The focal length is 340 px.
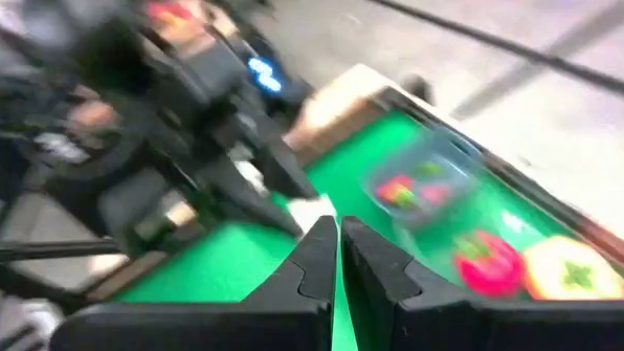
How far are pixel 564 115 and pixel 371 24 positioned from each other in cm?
150.4

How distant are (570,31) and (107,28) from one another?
2141mm

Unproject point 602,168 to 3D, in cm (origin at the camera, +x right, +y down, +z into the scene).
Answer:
(102.7, -2.6, 119.1)

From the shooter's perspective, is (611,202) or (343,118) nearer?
(343,118)

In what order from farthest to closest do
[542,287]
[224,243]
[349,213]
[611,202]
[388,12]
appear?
1. [388,12]
2. [611,202]
3. [224,243]
4. [349,213]
5. [542,287]

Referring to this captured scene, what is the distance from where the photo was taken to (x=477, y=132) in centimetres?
149.7

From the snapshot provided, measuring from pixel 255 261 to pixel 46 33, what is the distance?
0.445 metres

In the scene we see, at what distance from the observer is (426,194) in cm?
47.2

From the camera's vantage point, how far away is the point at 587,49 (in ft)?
5.138

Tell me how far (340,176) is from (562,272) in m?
0.351

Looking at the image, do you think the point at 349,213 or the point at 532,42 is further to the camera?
the point at 532,42

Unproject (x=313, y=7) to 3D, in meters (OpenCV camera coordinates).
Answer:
(0.014, -1.491, 3.024)

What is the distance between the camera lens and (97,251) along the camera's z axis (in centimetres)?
55.8

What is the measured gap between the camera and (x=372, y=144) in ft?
2.052

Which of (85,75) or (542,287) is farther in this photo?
(542,287)

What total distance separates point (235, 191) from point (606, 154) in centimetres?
150.2

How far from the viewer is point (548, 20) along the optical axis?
178.8cm

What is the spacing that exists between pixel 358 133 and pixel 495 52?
1540 mm

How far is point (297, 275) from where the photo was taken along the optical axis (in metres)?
0.067

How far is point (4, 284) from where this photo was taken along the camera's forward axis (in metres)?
0.518

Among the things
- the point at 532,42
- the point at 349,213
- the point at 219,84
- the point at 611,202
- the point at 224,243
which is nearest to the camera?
the point at 219,84

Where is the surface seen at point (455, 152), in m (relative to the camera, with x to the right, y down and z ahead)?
(0.218, -0.035, 0.514)

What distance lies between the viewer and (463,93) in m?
1.686
